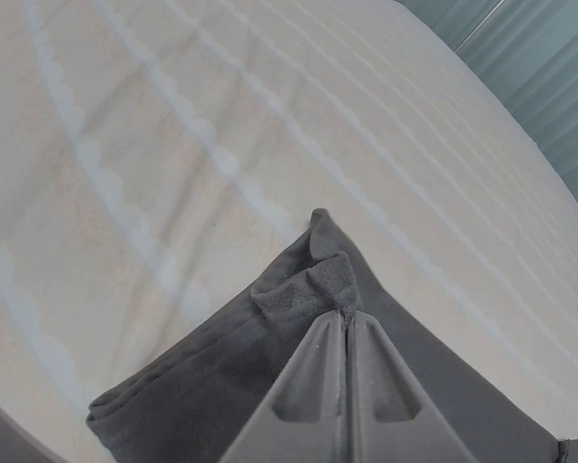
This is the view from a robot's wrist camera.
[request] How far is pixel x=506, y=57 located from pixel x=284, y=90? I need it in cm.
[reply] approx. 147.1 centimetres
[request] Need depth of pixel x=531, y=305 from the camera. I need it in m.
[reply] approx. 0.268 metres
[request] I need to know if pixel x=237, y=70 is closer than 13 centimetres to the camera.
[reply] no
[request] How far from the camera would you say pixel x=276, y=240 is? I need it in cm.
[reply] approx. 18.2 centimetres
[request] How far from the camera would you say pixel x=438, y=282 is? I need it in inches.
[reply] approx. 8.7 inches
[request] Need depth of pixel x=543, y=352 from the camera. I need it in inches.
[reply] approx. 9.5 inches
